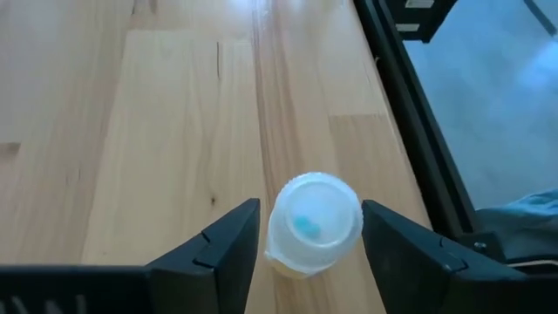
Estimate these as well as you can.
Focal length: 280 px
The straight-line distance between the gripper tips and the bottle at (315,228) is 1.3 cm.
